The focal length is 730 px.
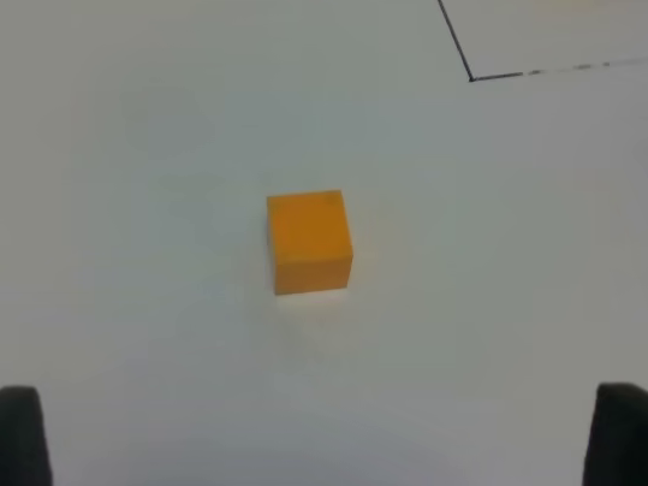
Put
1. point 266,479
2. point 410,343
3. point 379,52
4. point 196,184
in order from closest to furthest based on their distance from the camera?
point 266,479, point 410,343, point 196,184, point 379,52

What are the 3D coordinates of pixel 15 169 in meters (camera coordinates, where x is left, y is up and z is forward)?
(0.180, 0.043, 0.422)

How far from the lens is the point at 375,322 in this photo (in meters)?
0.39

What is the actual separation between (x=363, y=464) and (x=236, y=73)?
25.2cm

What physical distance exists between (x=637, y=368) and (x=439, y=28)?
247mm

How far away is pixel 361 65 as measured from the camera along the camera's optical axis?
0.47m

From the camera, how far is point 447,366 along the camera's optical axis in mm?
377

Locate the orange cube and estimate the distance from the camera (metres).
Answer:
(310, 242), 0.360 metres

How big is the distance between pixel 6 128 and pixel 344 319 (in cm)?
23.4

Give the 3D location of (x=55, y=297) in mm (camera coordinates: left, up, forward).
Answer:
(142, -29, 385)

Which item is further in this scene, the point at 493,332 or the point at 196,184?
the point at 196,184

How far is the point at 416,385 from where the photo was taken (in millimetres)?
371

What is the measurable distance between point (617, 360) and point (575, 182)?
10.8 cm

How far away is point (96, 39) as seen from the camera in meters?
0.47

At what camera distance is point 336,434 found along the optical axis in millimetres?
358

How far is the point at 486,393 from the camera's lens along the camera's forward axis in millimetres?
371

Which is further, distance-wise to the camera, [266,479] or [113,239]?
[113,239]

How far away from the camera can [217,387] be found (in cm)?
36.6
